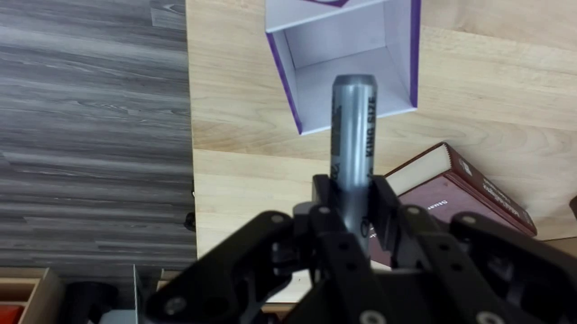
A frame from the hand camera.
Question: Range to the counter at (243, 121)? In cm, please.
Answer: I'd say 32.8 cm.

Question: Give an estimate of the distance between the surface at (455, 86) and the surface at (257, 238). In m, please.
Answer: Roughly 0.278 m.

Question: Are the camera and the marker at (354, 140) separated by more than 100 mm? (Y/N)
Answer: Y

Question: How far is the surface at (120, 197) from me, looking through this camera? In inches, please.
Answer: It's roughly 75.7 in from the lens.

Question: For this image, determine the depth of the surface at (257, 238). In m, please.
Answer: Its depth is about 0.107 m.

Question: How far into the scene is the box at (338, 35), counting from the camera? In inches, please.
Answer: Approximately 10.3 in.

